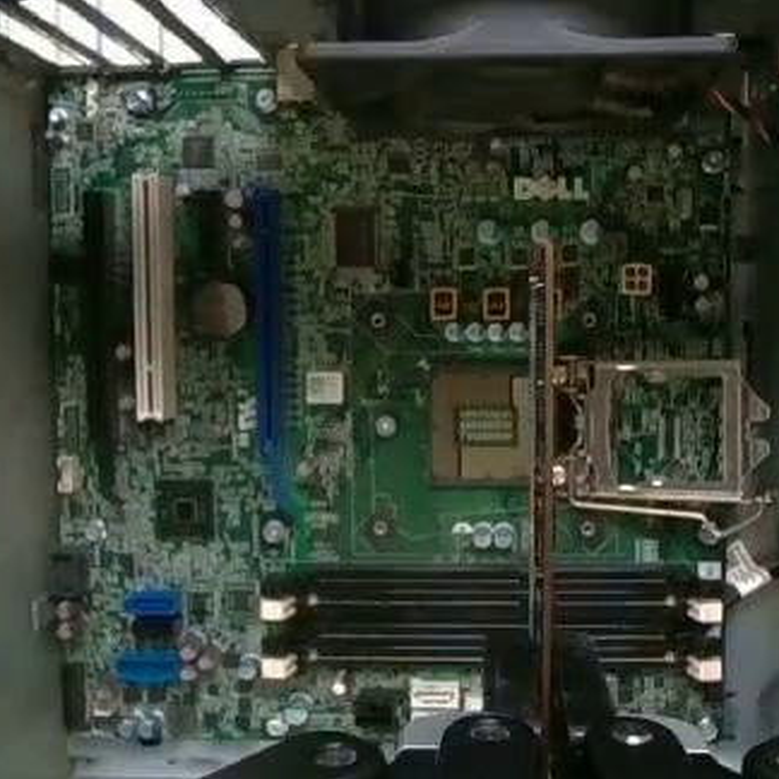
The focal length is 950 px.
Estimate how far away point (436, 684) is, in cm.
34.5
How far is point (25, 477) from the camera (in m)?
0.332
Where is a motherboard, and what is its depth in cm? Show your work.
Location: (296, 318)
Opposite edges: (57, 405), (742, 415)
Span in pixels = √((742 − 57)² + (415 − 405)²) = 685 px
Actual span ≈ 24.4 cm
Depth = focal length × actual span / span in pixels = 950 × 24.4 / 685 = 33.8 cm
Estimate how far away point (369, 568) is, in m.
0.341
